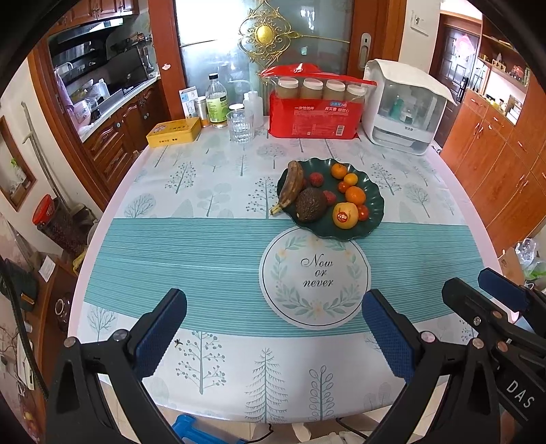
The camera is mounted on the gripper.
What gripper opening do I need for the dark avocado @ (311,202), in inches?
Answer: about 2.4 inches
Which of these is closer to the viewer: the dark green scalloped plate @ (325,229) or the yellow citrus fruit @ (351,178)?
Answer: the dark green scalloped plate
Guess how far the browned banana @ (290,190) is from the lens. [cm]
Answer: about 39.5 centimetres
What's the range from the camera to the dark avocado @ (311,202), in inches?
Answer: about 14.9 inches
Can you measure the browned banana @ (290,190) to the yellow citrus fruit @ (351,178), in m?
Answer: about 0.172 metres
